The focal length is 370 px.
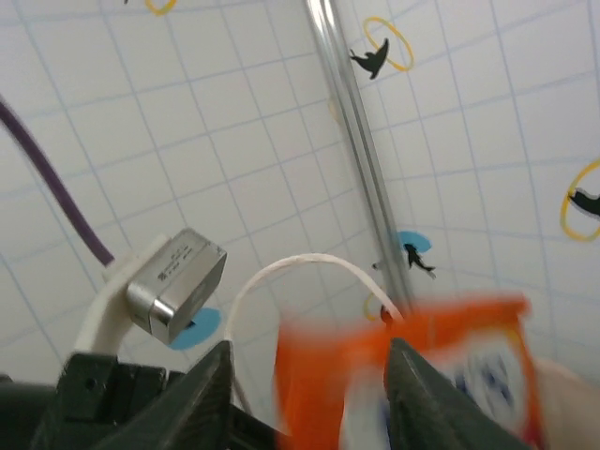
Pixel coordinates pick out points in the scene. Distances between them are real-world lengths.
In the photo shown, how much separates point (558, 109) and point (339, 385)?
0.416m

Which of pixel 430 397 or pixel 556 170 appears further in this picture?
pixel 556 170

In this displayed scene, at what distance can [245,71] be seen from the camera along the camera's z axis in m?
0.548

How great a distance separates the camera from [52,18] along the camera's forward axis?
1.394 ft

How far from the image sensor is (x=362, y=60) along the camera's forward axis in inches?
23.12

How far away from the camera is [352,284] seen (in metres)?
0.674

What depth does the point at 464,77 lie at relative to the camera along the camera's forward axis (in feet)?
1.521

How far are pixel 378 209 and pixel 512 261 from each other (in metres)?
0.233

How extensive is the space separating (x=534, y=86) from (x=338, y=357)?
1.374 feet

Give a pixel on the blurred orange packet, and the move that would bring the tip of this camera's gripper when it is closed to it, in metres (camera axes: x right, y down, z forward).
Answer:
(347, 374), offset (0.014, 0.019, 0.036)

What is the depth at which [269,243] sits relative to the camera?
0.585 m

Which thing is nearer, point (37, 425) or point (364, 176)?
point (37, 425)

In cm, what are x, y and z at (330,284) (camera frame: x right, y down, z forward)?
(4.7, 10.4, 64.9)

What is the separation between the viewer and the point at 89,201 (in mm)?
454

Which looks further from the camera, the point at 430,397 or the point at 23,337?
the point at 23,337

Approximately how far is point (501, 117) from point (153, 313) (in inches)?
18.07

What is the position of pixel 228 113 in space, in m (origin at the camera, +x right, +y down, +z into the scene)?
(-0.111, -0.164, 0.538)

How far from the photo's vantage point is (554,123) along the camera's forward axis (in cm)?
40.3
